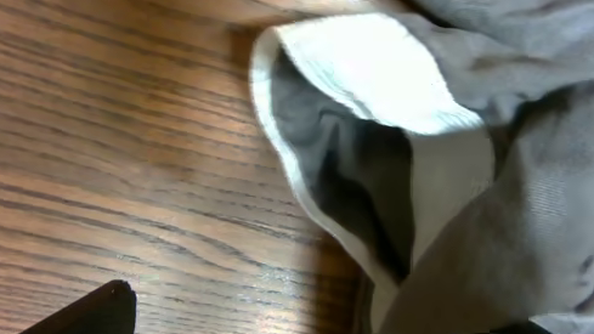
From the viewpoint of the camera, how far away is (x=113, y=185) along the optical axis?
13.1 centimetres

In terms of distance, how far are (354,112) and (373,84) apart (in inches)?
0.44

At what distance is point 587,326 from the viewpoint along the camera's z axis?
15.9 cm

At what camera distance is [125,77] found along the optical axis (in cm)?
12.1

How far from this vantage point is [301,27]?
116mm

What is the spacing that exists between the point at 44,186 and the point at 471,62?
0.144 m

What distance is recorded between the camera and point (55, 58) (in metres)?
0.117

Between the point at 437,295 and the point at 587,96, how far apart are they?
8.6cm

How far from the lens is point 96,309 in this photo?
78 mm

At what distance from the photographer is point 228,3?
0.386 ft

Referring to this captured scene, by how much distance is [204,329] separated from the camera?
0.152 m

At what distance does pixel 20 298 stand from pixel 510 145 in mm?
177

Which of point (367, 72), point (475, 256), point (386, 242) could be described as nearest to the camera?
point (475, 256)

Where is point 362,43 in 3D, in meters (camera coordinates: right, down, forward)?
(0.020, -0.037, 0.118)

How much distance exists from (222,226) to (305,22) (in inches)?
2.91

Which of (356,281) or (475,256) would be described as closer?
(475,256)

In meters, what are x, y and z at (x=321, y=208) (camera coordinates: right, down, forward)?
(0.008, 0.014, 0.136)

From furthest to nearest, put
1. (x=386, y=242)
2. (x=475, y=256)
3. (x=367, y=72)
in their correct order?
(x=386, y=242) → (x=367, y=72) → (x=475, y=256)

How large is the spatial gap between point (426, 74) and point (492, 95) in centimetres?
2.4

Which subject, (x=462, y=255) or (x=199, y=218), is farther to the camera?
(x=199, y=218)

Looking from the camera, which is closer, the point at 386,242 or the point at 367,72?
the point at 367,72

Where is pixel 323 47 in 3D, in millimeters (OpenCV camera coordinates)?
(8, -35, 117)

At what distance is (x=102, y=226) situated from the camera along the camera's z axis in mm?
135
